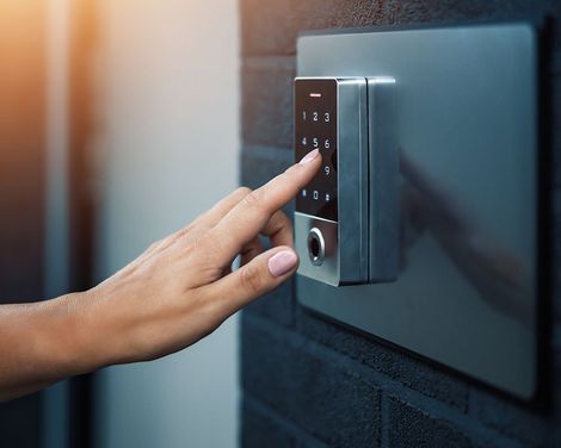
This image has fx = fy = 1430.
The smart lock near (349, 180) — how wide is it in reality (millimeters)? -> 69 millimeters.
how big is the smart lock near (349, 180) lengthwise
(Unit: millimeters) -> 142 millimeters.
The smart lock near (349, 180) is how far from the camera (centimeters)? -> 97.9 centimeters.
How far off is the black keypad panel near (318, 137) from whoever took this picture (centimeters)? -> 100.7 centimeters.
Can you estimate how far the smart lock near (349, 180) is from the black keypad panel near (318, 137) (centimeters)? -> 4.7 centimeters.
